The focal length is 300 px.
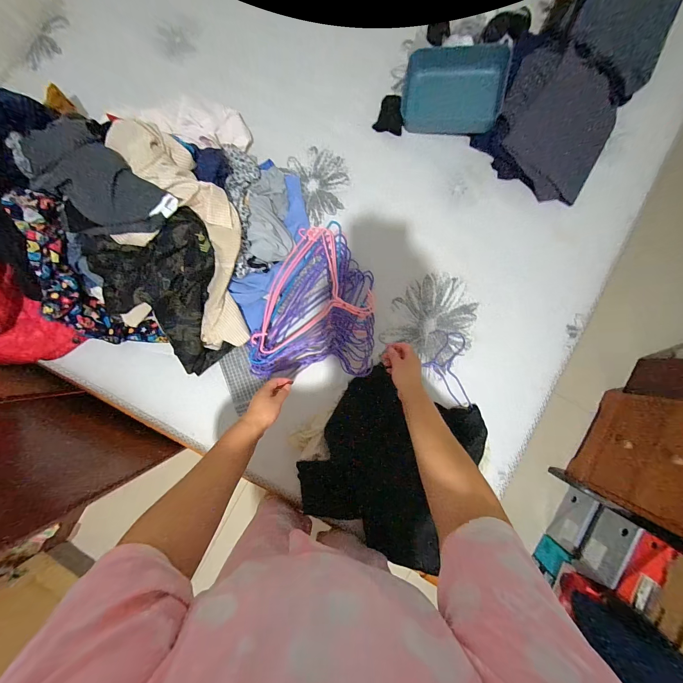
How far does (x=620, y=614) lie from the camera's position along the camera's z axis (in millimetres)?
881

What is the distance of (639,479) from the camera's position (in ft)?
3.12

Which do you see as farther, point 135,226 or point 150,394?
point 150,394

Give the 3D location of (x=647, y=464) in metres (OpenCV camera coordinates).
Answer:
(0.962, 0.388, 0.932)

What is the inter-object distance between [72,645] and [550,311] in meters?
1.04

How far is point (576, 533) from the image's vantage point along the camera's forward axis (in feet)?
3.55

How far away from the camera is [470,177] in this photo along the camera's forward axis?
849 mm

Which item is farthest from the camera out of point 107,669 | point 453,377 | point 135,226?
point 453,377

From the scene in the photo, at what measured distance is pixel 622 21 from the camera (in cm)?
74.4

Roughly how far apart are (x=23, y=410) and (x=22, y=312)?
24.1 centimetres

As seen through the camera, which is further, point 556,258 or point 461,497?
point 556,258

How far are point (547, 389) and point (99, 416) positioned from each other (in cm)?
129.1

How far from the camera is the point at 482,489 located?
398 millimetres

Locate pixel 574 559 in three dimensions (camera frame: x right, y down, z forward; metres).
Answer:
(0.826, 0.776, 1.052)

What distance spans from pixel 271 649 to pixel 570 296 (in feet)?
3.19

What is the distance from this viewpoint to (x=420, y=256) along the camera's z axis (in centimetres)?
82.2

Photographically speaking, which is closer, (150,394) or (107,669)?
(107,669)

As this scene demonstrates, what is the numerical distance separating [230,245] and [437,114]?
670 millimetres

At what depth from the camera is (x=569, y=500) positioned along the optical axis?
1155 mm

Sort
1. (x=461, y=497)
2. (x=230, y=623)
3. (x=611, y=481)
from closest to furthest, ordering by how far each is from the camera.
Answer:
1. (x=230, y=623)
2. (x=461, y=497)
3. (x=611, y=481)

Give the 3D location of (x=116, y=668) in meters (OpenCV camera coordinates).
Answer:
(-0.161, 0.235, 0.213)

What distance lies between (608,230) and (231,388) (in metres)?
1.10

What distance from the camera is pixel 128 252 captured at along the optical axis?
643 millimetres
